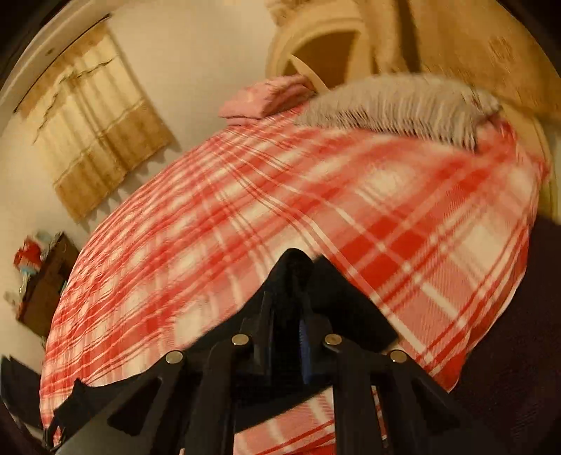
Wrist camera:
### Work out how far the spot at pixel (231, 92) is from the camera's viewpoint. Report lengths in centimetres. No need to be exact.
Close to 178 cm.

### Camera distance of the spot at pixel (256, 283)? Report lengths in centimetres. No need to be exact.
26 cm or so.

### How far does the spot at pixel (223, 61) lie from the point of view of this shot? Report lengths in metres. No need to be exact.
It's 1.54 m away.

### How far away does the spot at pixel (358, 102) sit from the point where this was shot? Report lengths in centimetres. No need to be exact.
I'd say 47 cm.

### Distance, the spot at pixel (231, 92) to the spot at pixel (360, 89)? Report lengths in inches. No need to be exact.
Around 73 in.

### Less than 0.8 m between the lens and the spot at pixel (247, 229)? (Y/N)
Y

